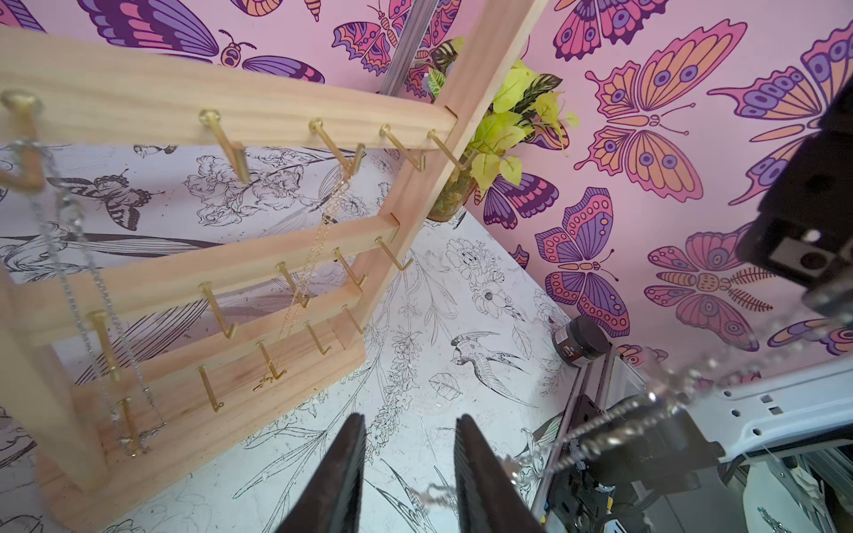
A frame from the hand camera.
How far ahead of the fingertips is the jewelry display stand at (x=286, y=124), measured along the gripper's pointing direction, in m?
Close to 0.070 m.
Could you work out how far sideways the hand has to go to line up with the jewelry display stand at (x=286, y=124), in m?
Best guess: 0.051 m to the left.
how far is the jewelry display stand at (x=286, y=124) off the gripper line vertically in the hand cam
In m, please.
It's 0.080 m up.
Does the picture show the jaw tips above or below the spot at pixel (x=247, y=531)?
In the picture, the jaw tips are above the spot at pixel (x=247, y=531).
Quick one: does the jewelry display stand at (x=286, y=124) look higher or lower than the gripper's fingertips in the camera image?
The jewelry display stand at (x=286, y=124) is higher in the camera image.
